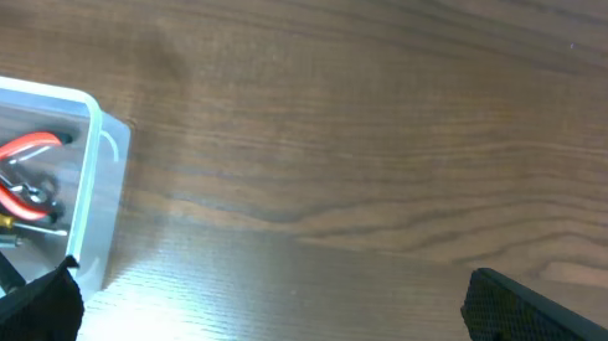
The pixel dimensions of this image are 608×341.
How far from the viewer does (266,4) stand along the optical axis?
1.237 ft

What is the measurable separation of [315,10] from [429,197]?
0.205 m

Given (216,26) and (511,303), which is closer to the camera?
(511,303)

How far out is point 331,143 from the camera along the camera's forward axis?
0.376m

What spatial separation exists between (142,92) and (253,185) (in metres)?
0.138

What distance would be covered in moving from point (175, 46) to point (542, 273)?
15.63 inches

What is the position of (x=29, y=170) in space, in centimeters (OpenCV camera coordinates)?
(-25.9, 0.0, 35.7)

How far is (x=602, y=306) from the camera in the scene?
385 millimetres

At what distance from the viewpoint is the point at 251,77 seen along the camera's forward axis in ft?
1.227

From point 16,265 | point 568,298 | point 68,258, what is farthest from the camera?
point 568,298

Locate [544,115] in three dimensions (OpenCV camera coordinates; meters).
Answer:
(0.221, -0.051, 0.389)

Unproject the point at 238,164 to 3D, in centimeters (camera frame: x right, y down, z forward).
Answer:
(-6.1, -0.6, 37.0)

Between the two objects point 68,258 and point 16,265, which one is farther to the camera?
point 16,265

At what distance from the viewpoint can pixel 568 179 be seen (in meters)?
0.388

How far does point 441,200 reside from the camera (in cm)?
38.0

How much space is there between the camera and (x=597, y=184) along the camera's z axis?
38.9 centimetres

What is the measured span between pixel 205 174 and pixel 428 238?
0.696 feet

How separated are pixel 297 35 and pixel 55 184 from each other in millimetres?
268

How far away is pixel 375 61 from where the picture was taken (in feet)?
1.251

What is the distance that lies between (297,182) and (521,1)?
27.3 cm

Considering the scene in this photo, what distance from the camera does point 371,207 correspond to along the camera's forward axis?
376 mm

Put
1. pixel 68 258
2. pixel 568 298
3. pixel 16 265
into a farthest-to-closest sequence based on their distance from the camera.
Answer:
pixel 568 298, pixel 16 265, pixel 68 258

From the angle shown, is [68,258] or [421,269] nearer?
[68,258]
